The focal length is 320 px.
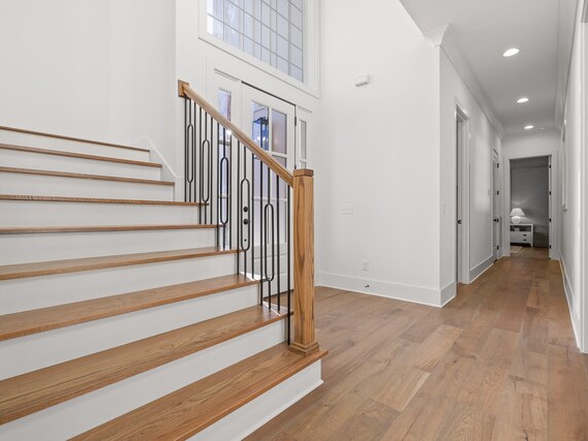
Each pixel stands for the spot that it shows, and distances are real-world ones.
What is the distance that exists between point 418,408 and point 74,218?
2.13 meters

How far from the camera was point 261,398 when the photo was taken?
1.43m

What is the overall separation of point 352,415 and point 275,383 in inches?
15.7

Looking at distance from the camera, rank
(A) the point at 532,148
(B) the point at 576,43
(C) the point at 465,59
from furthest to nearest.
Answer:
(A) the point at 532,148
(C) the point at 465,59
(B) the point at 576,43

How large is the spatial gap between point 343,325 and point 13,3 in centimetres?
417

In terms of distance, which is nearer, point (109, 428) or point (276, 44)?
point (109, 428)

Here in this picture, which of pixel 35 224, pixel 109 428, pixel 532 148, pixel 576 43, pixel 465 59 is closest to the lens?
pixel 109 428

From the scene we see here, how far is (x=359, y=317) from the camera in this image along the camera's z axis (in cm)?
284

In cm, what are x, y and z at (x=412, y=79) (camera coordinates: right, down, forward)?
(125, -148, 334)

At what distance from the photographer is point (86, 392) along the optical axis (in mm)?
1080

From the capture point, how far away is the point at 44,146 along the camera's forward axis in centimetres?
242

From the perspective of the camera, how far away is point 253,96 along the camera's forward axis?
330cm

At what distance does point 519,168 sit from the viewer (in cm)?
957

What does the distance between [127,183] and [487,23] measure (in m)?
3.46

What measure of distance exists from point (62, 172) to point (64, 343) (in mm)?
1266

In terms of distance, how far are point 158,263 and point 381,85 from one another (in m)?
3.06

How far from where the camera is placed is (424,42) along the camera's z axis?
327cm

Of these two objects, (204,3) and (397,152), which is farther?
(397,152)

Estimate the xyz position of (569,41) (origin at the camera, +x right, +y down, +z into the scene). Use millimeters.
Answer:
(2689, -1742, 3098)

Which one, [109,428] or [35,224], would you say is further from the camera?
[35,224]

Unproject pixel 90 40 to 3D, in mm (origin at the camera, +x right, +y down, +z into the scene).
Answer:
(-2173, -1921, 3440)

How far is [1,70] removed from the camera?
290cm

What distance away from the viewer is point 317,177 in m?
4.09
